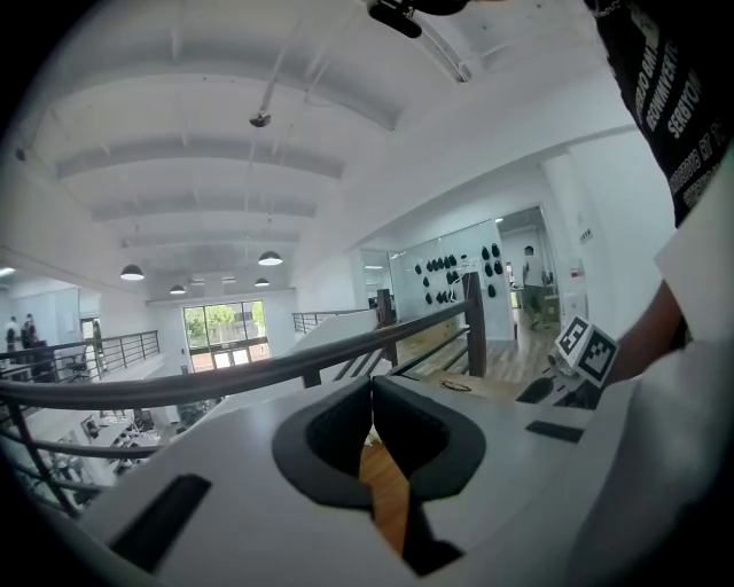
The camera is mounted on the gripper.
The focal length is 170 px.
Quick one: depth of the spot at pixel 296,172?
The spot at pixel 296,172 sits about 2.782 meters away.
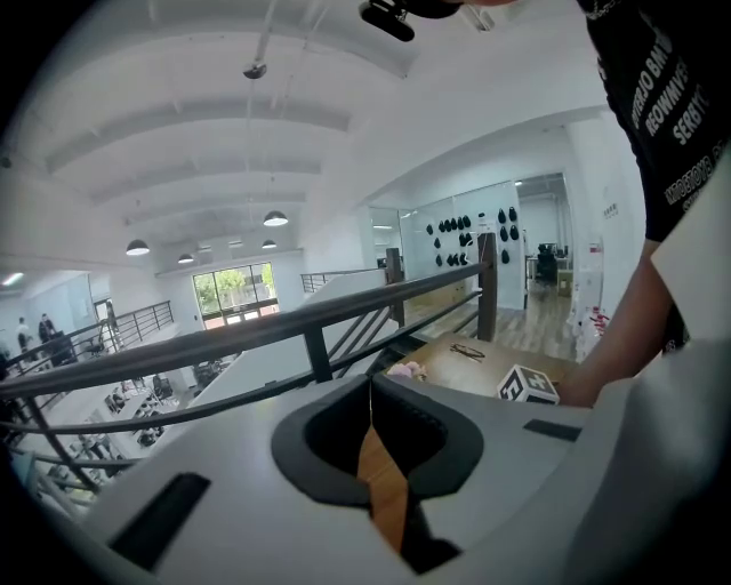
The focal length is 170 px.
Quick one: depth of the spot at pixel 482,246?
The spot at pixel 482,246 sits about 1.402 meters away.
